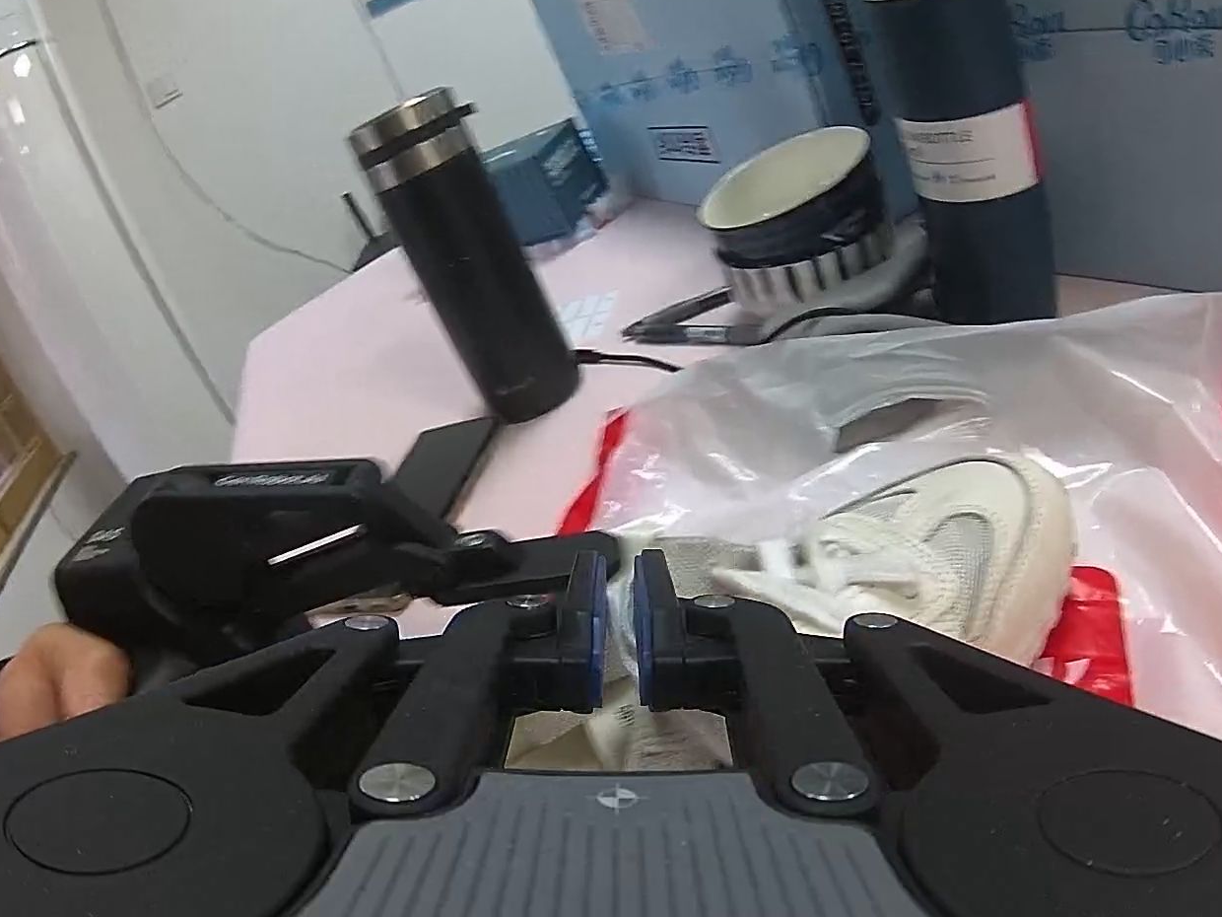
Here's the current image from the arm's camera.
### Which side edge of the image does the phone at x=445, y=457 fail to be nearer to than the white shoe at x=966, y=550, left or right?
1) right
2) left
1

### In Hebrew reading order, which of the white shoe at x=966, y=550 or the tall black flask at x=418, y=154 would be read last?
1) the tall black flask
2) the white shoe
1

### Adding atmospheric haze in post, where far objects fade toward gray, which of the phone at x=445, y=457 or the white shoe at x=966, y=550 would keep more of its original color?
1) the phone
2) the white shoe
2

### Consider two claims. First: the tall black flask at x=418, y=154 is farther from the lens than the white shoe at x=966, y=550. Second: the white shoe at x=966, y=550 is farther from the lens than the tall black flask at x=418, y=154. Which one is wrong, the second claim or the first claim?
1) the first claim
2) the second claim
2

